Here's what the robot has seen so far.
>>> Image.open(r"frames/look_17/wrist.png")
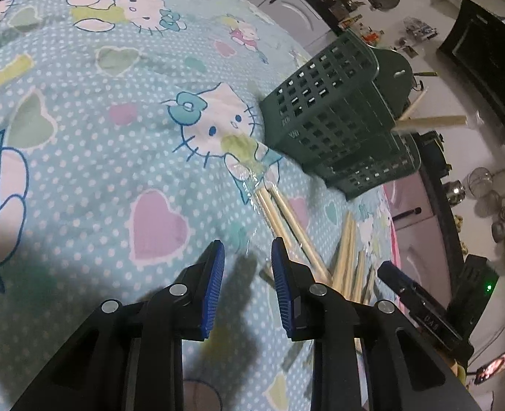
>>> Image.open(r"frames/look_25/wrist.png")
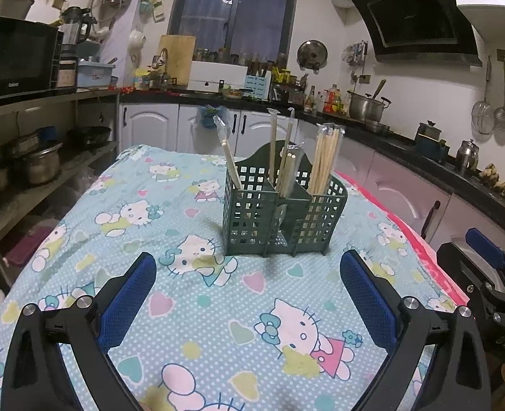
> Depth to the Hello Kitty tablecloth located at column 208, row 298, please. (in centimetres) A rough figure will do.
25 centimetres
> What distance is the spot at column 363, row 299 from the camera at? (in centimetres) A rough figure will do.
9 centimetres
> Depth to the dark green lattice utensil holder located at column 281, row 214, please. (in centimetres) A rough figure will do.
32 centimetres
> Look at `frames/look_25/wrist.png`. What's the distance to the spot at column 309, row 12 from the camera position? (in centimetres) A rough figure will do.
152 centimetres
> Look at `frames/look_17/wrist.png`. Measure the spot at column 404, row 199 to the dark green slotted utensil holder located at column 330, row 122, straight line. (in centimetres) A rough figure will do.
58 centimetres
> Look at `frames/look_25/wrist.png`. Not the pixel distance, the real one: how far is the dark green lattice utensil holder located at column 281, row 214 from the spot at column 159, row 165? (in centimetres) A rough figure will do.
43 centimetres
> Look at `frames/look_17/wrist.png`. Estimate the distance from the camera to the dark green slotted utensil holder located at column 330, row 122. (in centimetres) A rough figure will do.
17 centimetres
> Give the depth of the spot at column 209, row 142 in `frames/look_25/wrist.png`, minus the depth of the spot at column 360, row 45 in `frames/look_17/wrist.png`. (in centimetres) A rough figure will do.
133 centimetres
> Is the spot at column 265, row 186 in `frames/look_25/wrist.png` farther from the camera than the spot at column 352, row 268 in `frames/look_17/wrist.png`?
yes
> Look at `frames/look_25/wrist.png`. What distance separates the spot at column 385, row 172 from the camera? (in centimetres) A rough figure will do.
71 centimetres
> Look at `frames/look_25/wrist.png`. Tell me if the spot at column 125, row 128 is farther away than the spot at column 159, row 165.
yes
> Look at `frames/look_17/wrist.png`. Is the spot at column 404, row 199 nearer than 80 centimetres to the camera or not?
yes
